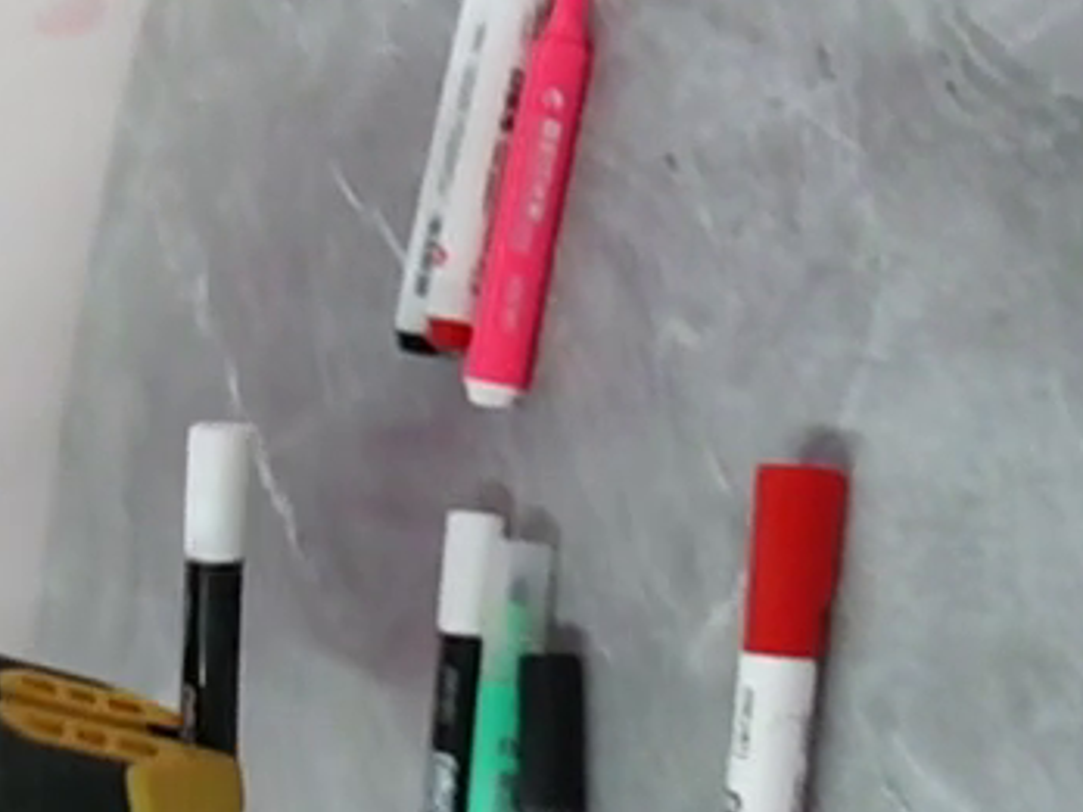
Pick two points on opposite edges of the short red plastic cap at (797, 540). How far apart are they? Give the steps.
Real span ≈ 3.7 cm
Edges: (787, 655), (804, 466)
Apparent span = √((804 − 787)² + (655 − 466)²) = 190 px
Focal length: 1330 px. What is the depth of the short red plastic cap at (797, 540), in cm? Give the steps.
Depth = focal length × real span / apparent span = 1330 × 3.7 / 190 = 25.9 cm
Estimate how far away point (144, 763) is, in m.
0.28
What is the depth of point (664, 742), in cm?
29.8
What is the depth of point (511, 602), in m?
0.33
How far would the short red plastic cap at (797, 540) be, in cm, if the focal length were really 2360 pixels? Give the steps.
Depth = focal length × real span / apparent span = 2360 × 3.7 / 190 = 46.0 cm
